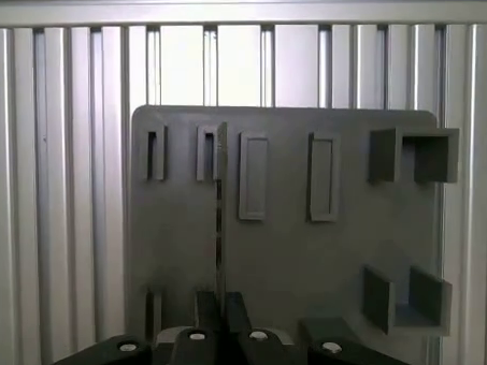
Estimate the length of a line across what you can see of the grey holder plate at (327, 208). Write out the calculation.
True size ≈ 20.9 cm
Opposite edges: (130, 226), (434, 238)
Size in the image = √((434 - 130)² + (238 - 226)²) = 304 px
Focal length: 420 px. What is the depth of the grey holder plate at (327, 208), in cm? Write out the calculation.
Depth = focal length · true size / size in the image = 420 · 20.9 / 304 = 28.9 cm
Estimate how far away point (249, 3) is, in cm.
29.1
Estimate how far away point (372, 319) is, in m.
0.274
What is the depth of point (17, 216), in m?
0.297
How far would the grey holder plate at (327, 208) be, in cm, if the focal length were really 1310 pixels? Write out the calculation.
Depth = focal length · true size / size in the image = 1310 · 20.9 / 304 = 90.1 cm
